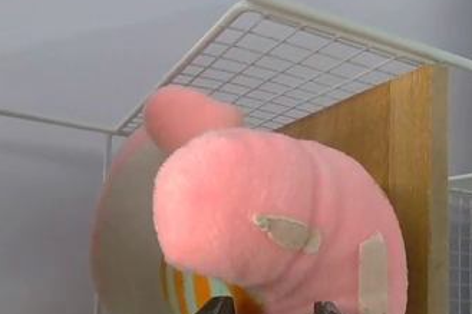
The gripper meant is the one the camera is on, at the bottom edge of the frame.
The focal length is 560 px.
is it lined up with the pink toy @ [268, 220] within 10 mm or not No.
